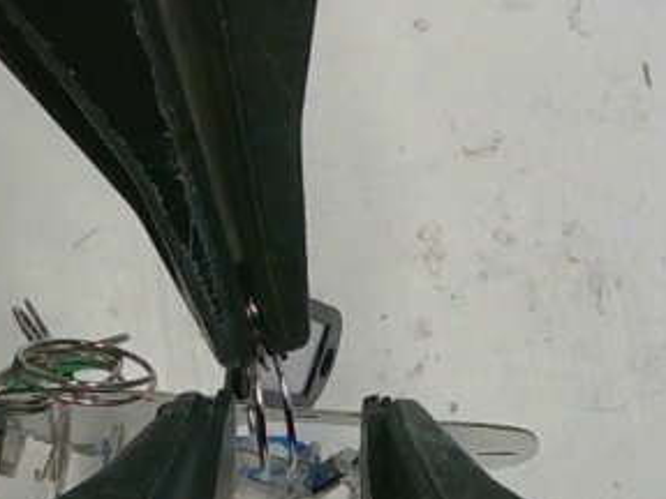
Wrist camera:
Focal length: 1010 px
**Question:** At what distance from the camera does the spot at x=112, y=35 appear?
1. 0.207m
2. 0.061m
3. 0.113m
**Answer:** 3.

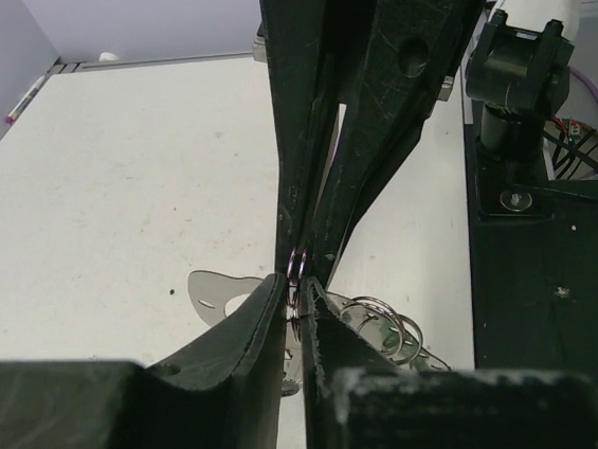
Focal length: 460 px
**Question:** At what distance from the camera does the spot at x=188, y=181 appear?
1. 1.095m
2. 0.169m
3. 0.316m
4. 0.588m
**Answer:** 4.

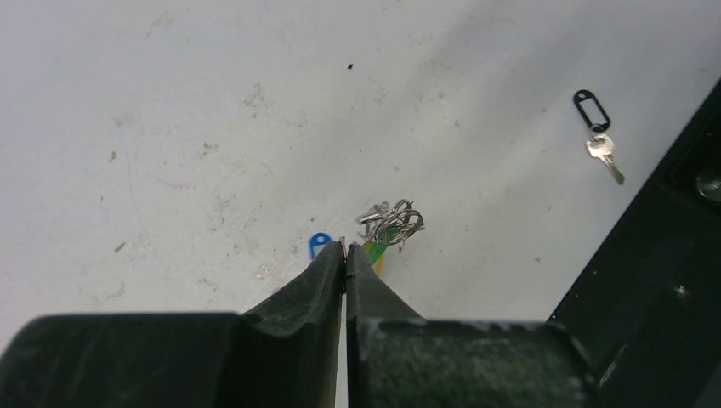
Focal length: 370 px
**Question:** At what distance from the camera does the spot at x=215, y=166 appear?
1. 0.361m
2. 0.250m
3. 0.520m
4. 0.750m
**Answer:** 1.

